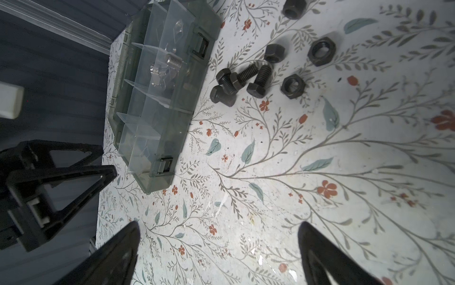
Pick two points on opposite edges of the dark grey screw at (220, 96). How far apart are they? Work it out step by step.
Real span: about 3.7 cm
Edges: (211, 90), (233, 105)
Span in pixels = sqrt((233 - 211)^2 + (105 - 90)^2) = 27 px
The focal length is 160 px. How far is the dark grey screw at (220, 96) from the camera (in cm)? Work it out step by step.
Distance = focal length * real span / span in pixels = 160 * 3.7 / 27 = 21.9 cm
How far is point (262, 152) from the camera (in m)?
0.20
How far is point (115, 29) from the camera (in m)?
0.60
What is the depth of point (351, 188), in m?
0.14
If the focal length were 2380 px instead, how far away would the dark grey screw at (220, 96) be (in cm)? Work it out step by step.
Distance = focal length * real span / span in pixels = 2380 * 3.7 / 27 = 326.1 cm
